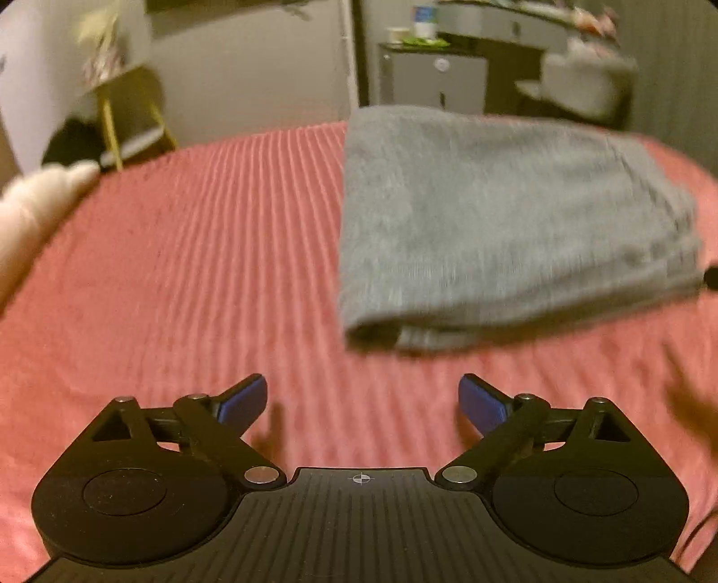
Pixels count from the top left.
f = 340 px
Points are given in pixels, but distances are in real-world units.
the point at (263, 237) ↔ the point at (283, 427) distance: 17.0 cm
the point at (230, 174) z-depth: 37.3 cm
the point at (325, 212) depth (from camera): 29.1 cm
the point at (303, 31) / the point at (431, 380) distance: 175.8 cm
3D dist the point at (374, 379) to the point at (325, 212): 16.6 cm
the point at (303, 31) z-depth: 124.9 cm
